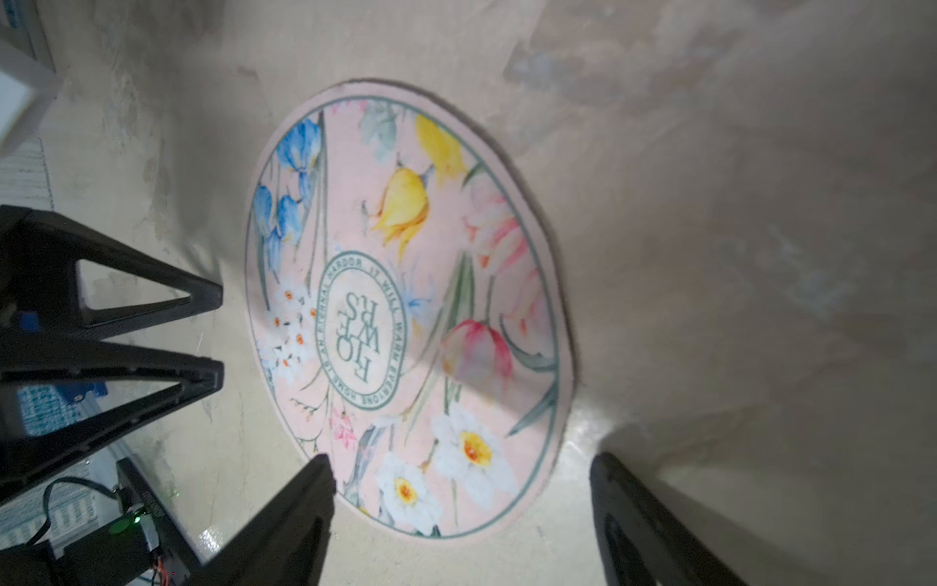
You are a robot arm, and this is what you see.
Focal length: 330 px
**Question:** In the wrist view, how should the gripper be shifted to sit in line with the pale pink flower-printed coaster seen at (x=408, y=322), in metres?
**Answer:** 0.022m to the left and 0.020m up

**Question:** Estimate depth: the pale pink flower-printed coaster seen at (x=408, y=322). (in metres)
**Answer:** 0.129m

